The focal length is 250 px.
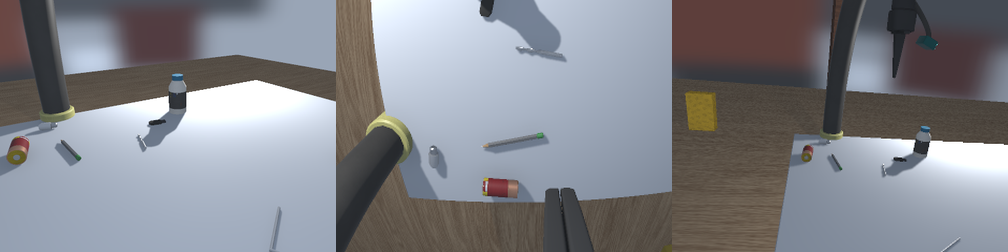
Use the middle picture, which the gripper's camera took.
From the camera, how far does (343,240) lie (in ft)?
0.724

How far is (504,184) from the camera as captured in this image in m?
0.432

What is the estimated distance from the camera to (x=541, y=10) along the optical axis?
12.84 inches

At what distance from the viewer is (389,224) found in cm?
164.7

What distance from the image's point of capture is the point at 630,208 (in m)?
1.437

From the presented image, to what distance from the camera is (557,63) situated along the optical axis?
35.8cm

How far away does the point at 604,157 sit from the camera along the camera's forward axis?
0.424 meters

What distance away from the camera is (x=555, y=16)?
329 millimetres

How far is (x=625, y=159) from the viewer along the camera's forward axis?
0.423 m
